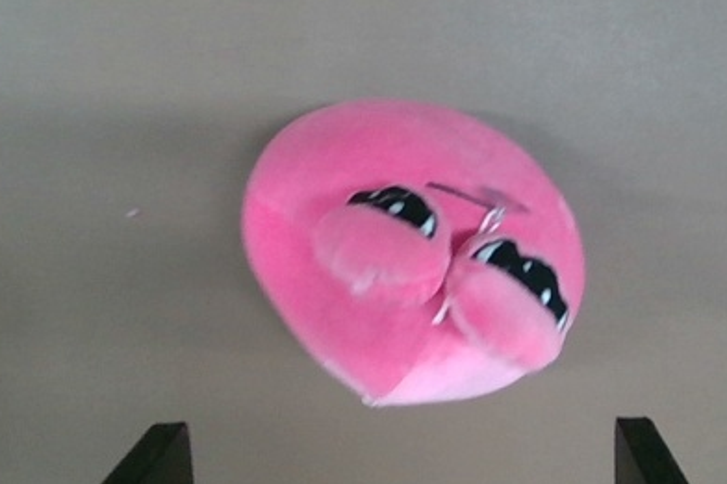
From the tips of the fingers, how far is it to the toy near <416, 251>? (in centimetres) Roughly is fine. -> It measures 12 centimetres.
